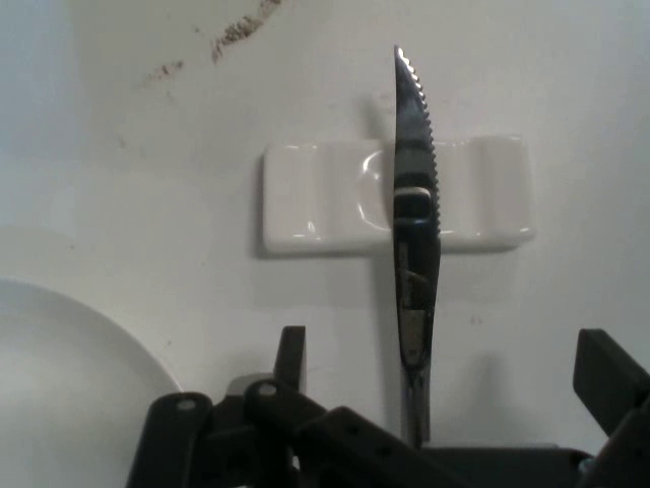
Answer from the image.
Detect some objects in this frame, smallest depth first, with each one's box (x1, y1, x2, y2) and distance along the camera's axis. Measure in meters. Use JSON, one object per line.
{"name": "serrated metal knife", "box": [393, 46, 441, 447], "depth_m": 0.233}
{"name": "white plate", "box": [0, 280, 179, 488], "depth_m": 0.234}
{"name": "white plate", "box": [263, 135, 535, 254], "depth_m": 0.236}

